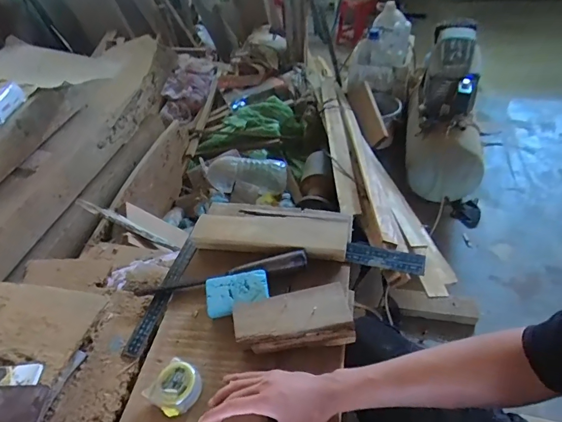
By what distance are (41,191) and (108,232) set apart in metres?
0.193

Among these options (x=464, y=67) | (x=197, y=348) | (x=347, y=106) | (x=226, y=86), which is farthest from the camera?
(x=226, y=86)

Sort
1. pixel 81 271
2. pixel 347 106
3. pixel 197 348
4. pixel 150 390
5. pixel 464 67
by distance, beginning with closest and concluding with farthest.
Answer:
pixel 150 390
pixel 197 348
pixel 81 271
pixel 464 67
pixel 347 106

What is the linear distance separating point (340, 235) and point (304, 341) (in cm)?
20.5

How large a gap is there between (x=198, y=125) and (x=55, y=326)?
1309mm

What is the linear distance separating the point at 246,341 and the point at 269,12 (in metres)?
2.103

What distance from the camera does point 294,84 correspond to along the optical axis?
198.6 cm

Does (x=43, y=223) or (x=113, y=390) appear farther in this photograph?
(x=43, y=223)

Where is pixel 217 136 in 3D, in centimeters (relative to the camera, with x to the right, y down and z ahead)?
(-27.7, -32.6, 173.0)

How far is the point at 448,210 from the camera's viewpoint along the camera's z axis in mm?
1623

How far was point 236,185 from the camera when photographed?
155.9cm

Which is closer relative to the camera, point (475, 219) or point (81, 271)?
point (81, 271)

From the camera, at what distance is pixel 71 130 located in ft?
3.625

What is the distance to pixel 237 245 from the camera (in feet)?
2.417

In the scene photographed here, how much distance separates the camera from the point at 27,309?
628mm

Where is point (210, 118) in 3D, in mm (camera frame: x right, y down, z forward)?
(-329, -430, 1842)

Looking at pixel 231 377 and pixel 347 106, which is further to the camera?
pixel 347 106

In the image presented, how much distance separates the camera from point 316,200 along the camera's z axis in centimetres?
140.2

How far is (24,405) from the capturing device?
20.28 inches

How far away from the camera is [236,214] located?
2.546ft

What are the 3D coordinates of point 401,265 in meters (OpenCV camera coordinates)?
(0.213, 0.096, 0.699)

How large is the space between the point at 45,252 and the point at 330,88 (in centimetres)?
157.5

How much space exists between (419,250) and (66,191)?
974 millimetres
